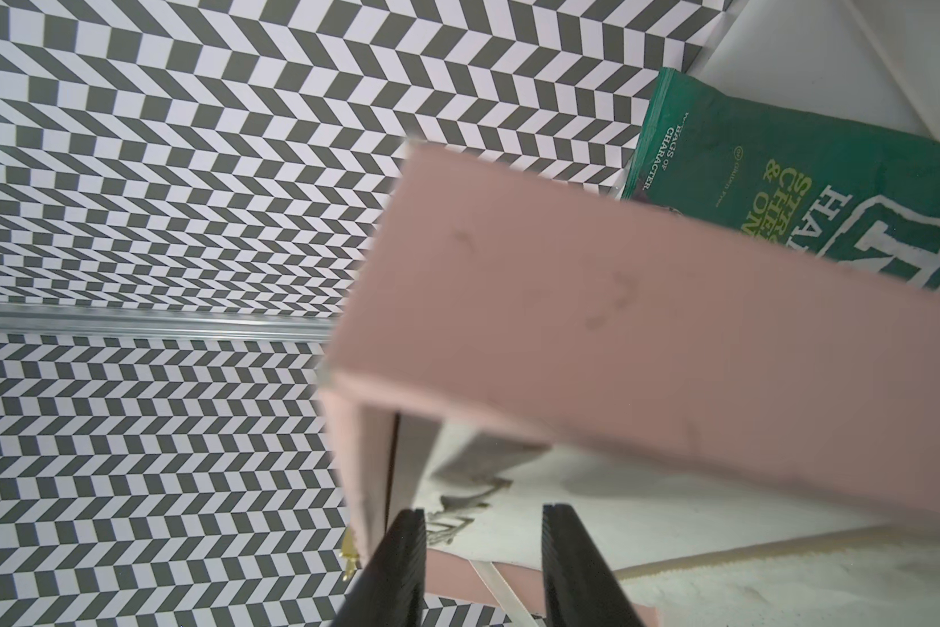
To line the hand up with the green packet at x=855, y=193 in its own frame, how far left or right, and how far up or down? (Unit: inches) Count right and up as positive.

[7.4, 1.9]

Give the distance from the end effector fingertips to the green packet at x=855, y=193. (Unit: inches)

9.0

